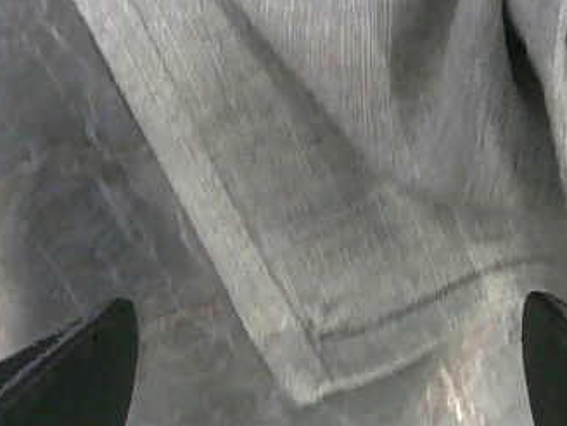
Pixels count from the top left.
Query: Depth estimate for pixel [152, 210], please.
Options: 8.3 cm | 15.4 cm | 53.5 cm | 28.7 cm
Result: 15.4 cm
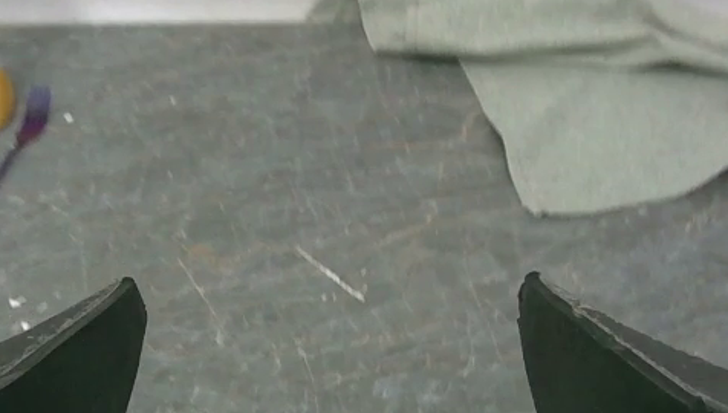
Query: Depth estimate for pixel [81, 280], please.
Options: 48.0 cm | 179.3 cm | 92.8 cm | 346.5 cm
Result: 48.0 cm
